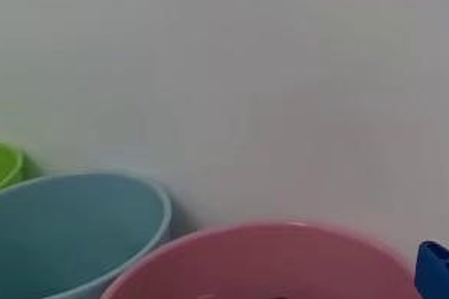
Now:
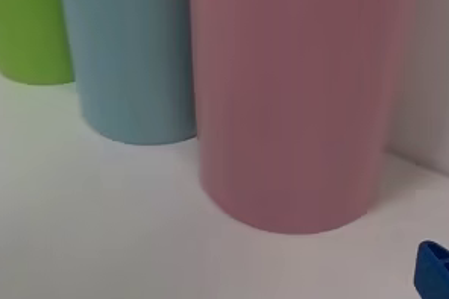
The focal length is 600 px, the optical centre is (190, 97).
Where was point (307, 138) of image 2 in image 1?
out of view
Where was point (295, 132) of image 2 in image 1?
out of view
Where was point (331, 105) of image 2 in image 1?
out of view
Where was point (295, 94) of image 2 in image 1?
out of view
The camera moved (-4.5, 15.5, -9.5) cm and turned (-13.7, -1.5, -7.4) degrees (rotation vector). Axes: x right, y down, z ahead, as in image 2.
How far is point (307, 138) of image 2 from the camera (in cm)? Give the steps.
Same point in image 1: out of view, so can't triangulate
Depth ~ 40.3 cm
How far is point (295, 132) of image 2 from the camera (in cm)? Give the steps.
Same point in image 1: out of view, so can't triangulate
Depth ~ 40.2 cm
